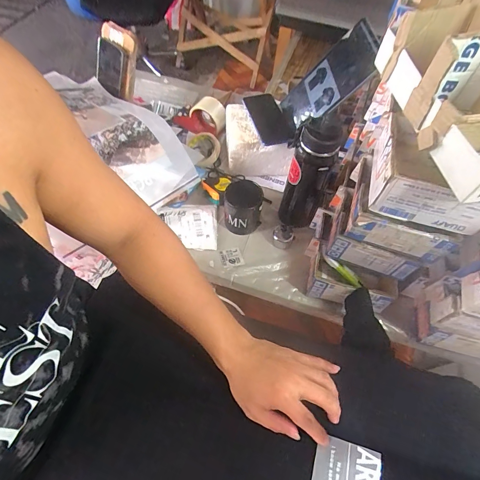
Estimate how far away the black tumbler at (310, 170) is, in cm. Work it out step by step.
Opposite edges: (330, 113), (295, 228)
Physical size ≈ 25.2 cm
Size in pixels = √((330 - 295)² + (228 - 113)²) = 120 px
Focal length ≈ 320 px
Distance from the camera = focal length × physical size / size in pixels = 320 × 25.2 / 120 = 67.2 cm
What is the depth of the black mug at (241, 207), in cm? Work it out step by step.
Opposite edges: (243, 179), (243, 235)
Physical size ≈ 12.6 cm
Size in pixels = 235 - 179 = 56 px
Distance from the camera = focal length × physical size / size in pixels = 320 × 12.6 / 56 = 72.0 cm
